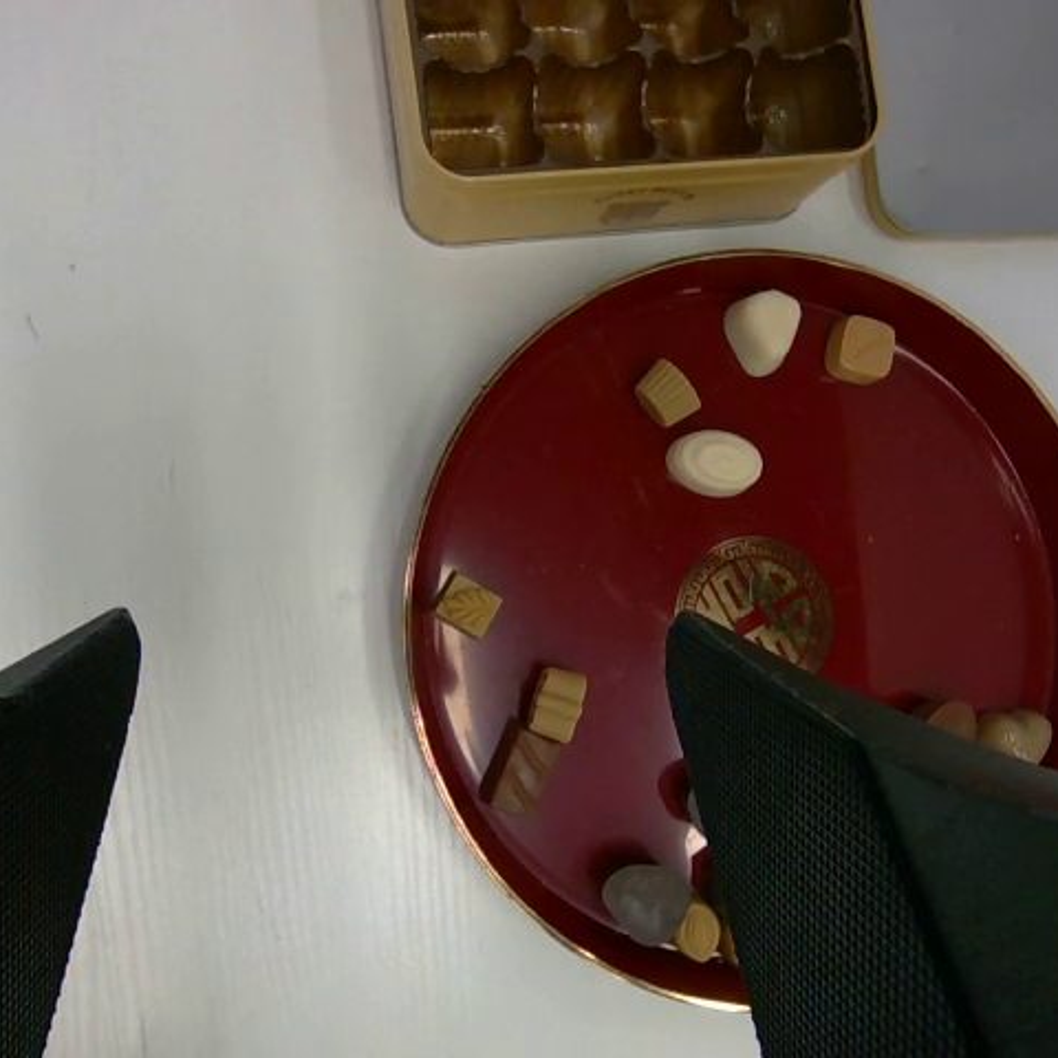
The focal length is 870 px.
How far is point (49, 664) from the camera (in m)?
0.118
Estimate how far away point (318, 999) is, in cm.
33.7
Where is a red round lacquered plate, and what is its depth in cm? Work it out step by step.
Position in the image: (926, 530)
Edges: (443, 795), (1046, 405)
Apparent span = √((1046 - 443)² + (795 - 405)²) = 718 px
Actual span ≈ 29.7 cm
Depth = focal length × actual span / apparent span = 870 × 29.7 / 718 = 36.0 cm
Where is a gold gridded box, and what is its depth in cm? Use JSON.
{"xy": [543, 199], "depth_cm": 32.7}
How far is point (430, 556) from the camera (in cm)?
34.4
